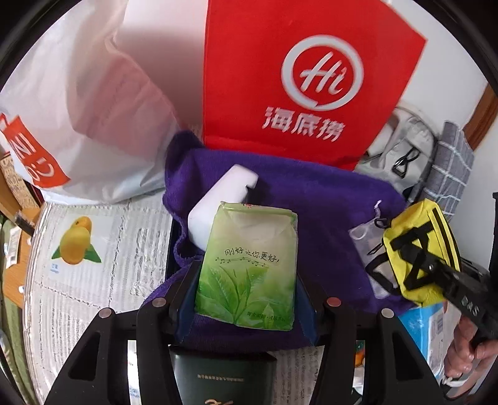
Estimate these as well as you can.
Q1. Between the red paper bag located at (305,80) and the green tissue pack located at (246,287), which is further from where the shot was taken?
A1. The red paper bag is the farther one.

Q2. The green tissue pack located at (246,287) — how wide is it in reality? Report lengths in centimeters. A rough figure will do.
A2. Approximately 5 centimeters.

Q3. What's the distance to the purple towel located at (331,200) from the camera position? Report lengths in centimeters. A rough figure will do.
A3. Looks like 25 centimeters.

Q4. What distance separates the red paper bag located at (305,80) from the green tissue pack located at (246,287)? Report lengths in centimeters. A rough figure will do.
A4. About 18 centimeters, straight-line.

